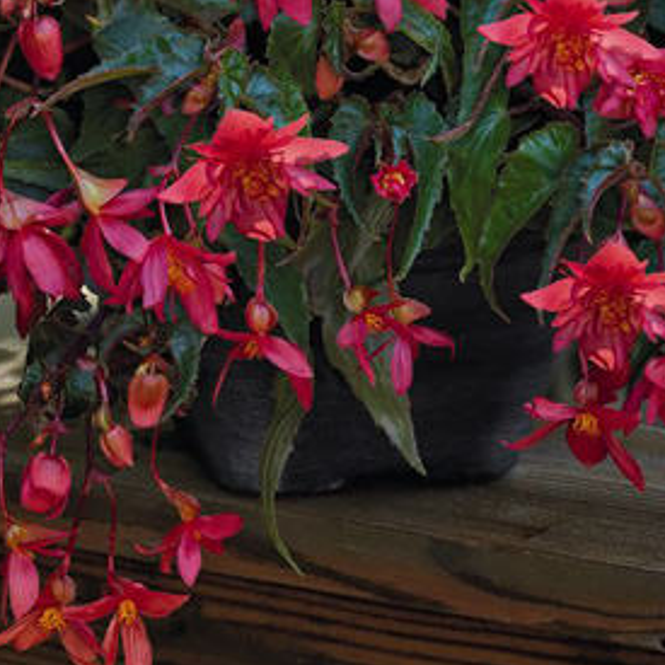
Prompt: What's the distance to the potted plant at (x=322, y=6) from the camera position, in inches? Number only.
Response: 48.2

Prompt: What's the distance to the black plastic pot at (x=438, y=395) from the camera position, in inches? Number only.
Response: 52.7

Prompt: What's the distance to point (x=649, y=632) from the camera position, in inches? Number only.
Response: 49.9

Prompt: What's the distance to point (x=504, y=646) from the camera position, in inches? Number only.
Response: 51.2

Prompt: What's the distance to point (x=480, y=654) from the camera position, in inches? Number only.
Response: 51.3

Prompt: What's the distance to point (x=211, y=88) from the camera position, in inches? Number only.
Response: 46.9

